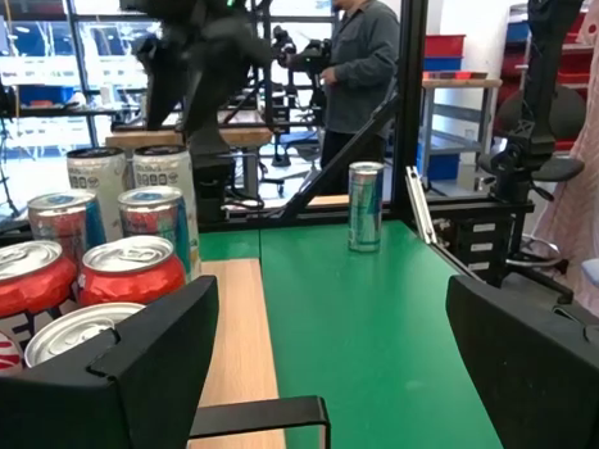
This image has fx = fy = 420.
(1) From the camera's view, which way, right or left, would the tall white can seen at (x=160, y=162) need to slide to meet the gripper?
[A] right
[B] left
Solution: [A] right
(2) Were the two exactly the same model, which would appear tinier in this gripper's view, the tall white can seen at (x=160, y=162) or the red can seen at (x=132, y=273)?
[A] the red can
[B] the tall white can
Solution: [B] the tall white can
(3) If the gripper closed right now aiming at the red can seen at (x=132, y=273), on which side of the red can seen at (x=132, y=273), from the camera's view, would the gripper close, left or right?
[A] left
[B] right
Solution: [B] right
